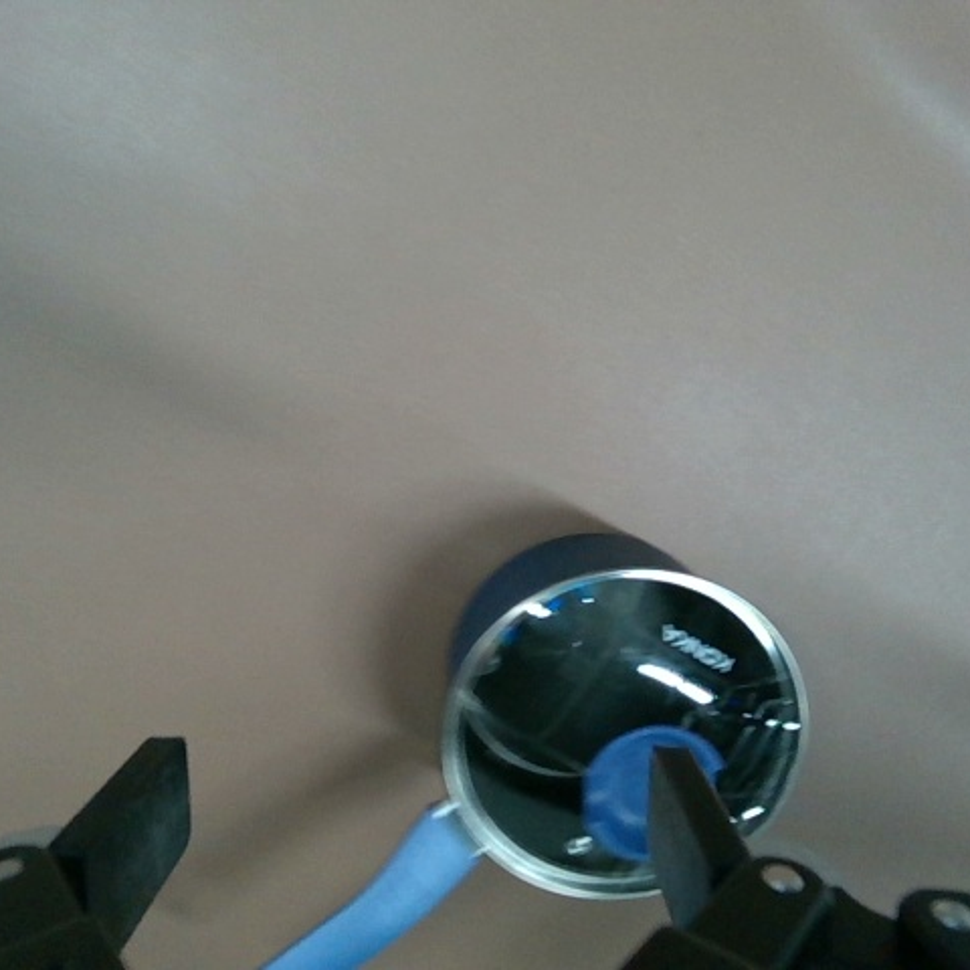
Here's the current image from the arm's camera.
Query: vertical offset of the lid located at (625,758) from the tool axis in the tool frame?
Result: Move the gripper 60 mm down.
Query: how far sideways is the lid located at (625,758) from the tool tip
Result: My estimate is 74 mm right.
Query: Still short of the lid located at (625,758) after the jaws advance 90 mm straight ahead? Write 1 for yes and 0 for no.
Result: 1
